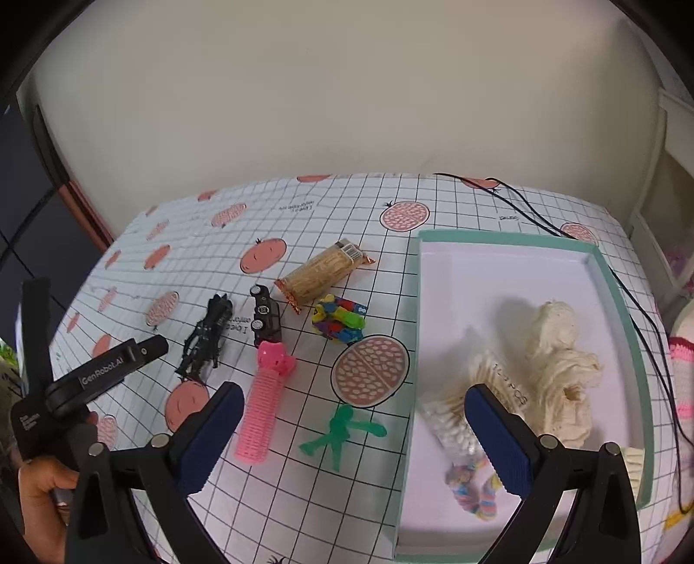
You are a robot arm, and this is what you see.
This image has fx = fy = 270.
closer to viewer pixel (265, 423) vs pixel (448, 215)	pixel (265, 423)
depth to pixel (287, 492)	17.0 cm
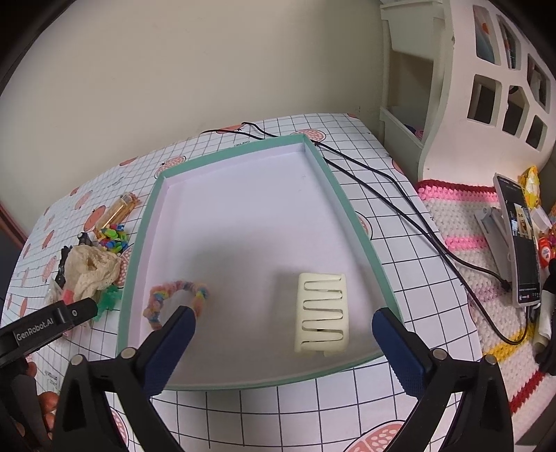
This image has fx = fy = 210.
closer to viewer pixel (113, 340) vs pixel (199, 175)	pixel (113, 340)
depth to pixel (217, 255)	21.0 cm
